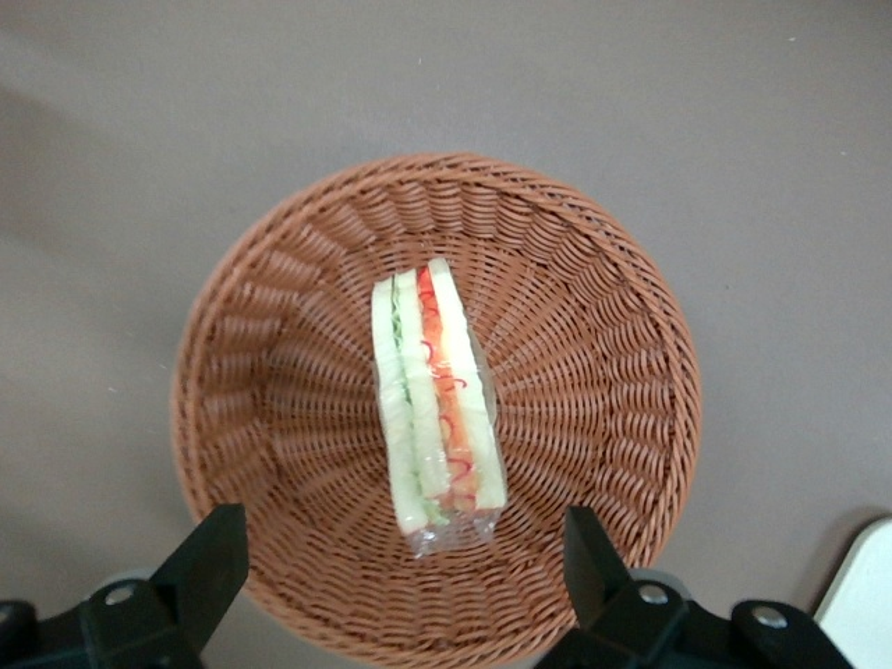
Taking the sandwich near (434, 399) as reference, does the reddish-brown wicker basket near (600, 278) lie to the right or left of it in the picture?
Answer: right
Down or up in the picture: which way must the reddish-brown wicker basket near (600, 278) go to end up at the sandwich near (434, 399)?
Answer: down
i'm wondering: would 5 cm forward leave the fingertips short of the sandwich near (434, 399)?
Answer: yes
